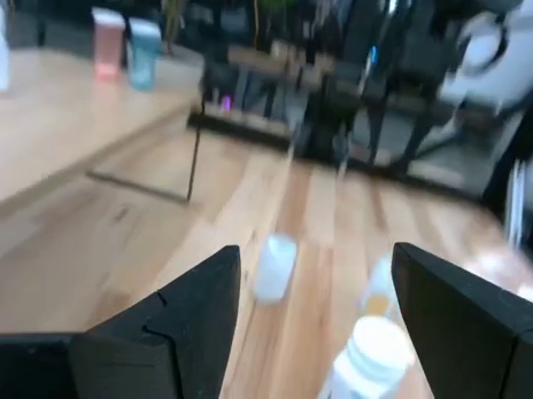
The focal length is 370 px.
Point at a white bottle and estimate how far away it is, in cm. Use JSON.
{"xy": [276, 261], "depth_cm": 34.0}
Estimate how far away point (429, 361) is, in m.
0.084
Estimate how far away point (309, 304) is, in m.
0.377
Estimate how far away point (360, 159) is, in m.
0.752
